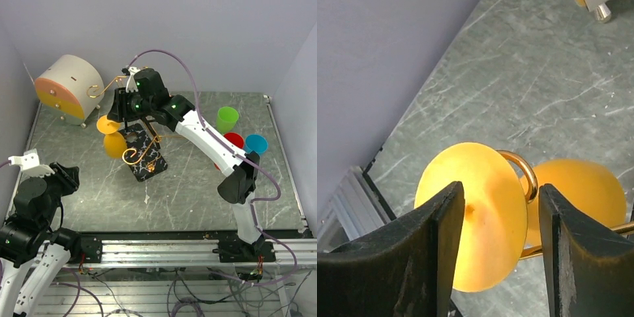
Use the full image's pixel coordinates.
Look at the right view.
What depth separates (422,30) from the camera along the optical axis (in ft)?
1.864

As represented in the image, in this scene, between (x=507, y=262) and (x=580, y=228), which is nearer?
(x=580, y=228)

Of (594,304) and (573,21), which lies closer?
(594,304)

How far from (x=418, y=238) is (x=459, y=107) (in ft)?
1.545

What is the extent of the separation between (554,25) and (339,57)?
0.336m

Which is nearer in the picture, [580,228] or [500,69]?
[580,228]

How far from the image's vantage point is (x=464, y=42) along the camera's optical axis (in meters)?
0.562

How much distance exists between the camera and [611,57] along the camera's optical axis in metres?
0.407

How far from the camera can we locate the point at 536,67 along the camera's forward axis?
0.472 m

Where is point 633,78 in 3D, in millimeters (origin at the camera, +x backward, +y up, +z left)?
(-387, 104, -204)

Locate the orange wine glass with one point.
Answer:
(479, 225)

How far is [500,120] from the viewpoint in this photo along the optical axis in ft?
1.633

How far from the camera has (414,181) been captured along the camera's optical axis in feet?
1.932

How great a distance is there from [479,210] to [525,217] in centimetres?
2.5

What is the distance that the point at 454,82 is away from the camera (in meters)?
0.564

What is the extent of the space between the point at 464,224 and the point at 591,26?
0.383 m

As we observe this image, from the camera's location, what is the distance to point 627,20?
39.9 centimetres

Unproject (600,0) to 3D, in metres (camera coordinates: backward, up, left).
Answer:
(-0.338, 0.178, -0.140)
